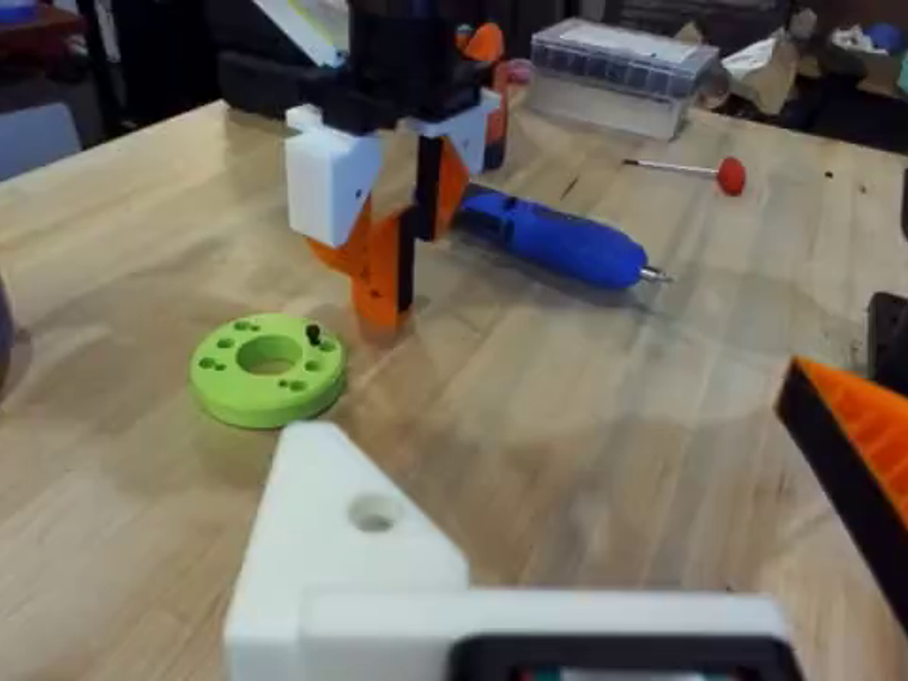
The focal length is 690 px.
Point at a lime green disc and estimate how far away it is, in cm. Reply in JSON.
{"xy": [269, 362], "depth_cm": 43.1}
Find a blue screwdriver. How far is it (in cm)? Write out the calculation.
Pixel: (576, 246)
Opposite edges: (555, 272), (574, 216)
Apparent span = sqrt((574 - 555)^2 + (272 - 216)^2) = 59 px
Real span: about 4.5 cm
Depth = focal length * real span / apparent span = 690 * 4.5 / 59 = 52.6 cm
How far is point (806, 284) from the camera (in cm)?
57.0
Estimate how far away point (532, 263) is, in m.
0.56
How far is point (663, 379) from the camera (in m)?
0.46
